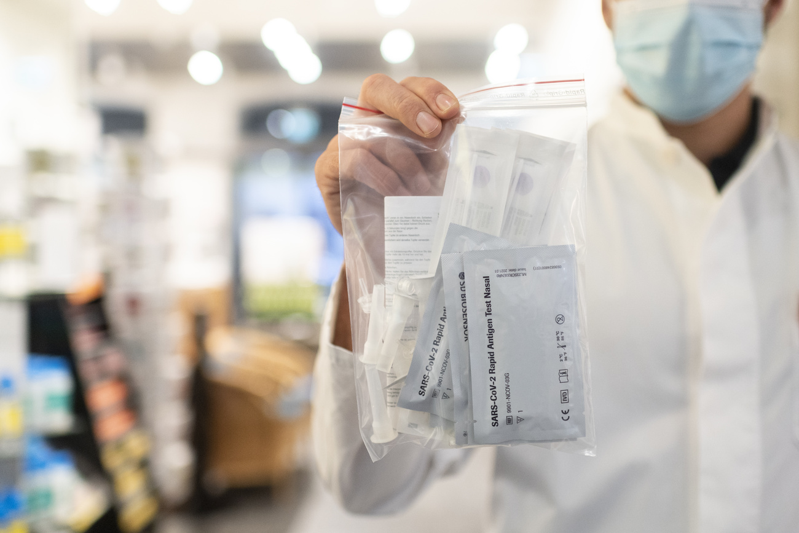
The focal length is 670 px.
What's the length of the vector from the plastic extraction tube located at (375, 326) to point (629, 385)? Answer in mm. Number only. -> 307
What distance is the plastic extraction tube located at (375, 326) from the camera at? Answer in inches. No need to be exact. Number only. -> 17
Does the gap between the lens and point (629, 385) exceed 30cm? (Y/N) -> Y
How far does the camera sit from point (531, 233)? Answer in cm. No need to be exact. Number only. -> 42
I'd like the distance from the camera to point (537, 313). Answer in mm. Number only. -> 401
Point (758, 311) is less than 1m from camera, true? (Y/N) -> Y
